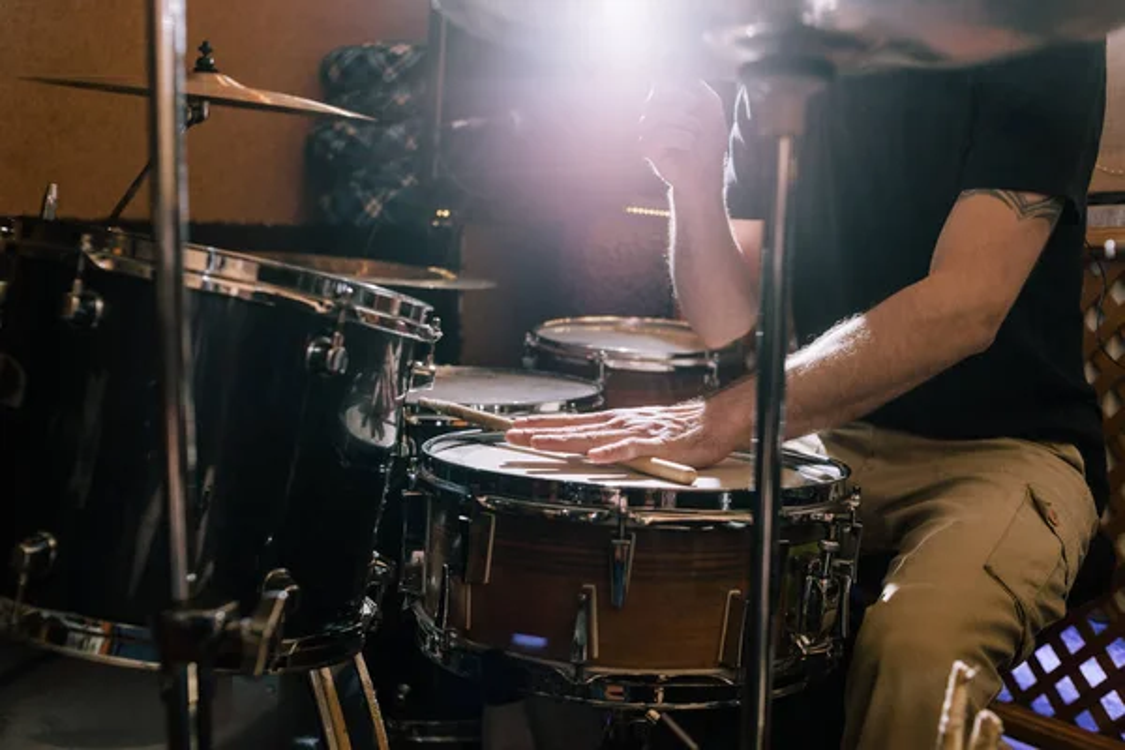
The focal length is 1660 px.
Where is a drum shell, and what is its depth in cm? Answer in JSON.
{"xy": [578, 561], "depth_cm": 140.8}
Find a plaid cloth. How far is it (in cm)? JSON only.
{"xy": [377, 147], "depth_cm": 272.5}
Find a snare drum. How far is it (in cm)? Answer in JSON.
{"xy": [621, 572], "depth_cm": 139.4}
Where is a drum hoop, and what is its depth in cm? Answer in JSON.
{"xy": [625, 497], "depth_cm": 138.2}
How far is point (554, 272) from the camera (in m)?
2.67
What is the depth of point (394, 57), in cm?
274.5
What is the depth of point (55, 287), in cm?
131.4
